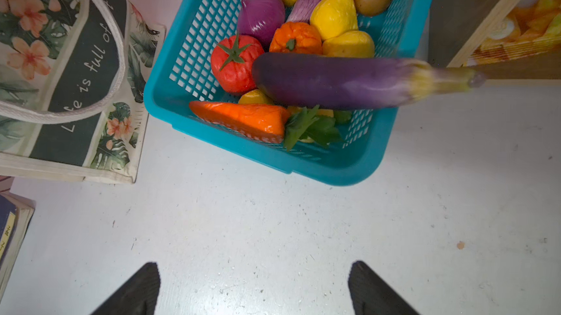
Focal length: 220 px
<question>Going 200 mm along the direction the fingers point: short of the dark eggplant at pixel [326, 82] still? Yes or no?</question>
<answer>no</answer>
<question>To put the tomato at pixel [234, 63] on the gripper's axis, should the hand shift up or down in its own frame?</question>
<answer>up</answer>
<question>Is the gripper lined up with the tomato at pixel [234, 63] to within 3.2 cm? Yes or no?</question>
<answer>no</answer>
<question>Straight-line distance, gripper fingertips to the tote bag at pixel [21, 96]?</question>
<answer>~31.2 cm</answer>
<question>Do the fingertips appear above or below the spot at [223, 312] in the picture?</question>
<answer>above</answer>
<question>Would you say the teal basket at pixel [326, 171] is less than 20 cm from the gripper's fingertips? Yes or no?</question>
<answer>yes</answer>
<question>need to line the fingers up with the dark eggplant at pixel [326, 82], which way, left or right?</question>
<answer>right</answer>
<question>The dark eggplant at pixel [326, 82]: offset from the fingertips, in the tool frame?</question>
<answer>right: 6.2 cm, up: 5.3 cm, forward: 12.2 cm</answer>
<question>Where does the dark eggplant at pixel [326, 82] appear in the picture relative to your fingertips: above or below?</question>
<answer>above</answer>
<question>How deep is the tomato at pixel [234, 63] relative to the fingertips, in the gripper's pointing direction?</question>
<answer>~24.0 cm</answer>
